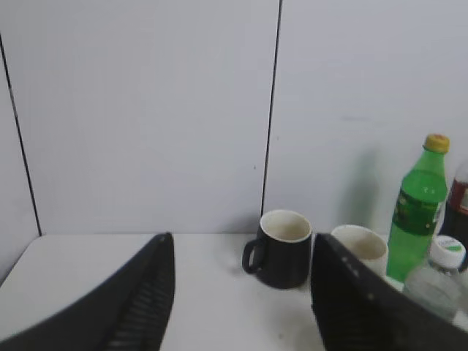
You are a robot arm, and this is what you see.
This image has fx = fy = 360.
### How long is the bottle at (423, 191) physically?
0.239 m

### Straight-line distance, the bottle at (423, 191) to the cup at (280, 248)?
0.223 m

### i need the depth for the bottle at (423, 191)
0.528 m

